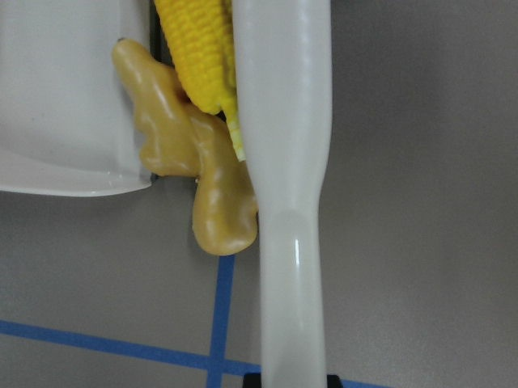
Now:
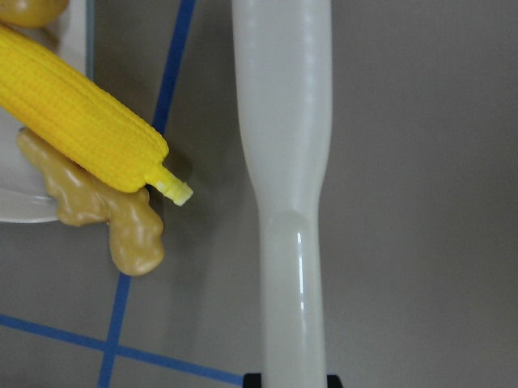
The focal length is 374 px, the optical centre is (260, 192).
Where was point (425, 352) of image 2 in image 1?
out of view
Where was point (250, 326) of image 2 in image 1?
[399, 313]
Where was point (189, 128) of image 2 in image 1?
hidden
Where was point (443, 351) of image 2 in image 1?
out of view
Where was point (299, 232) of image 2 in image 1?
moved
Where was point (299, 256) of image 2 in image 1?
moved
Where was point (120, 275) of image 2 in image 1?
[218, 263]
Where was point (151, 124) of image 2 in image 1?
hidden
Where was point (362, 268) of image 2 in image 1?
out of view
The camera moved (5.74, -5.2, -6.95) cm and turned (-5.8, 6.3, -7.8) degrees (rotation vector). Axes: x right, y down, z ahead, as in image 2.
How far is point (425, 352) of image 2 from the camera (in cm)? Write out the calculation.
Same point in image 1: out of view, so can't triangulate
Depth ≈ 31.2 cm
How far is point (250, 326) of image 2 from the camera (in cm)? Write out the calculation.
Same point in image 1: (399, 313)
Lens distortion: small
With the camera's turn undone = (399, 313) rotated by (5.8, -6.3, 7.8) degrees = (337, 283)
Shift in x = 337 − 250 = 87 px
Pixels from centre = 337 − 260 = 77 px
Depth = (focal length × move right − pixels from centre × move ahead) / shift = (374 × 5.74 − 77 × (-6.95)) / 87 = (2146.76 − (-535.15)) / 87 = 2681.91 / 87 = 30.8 cm
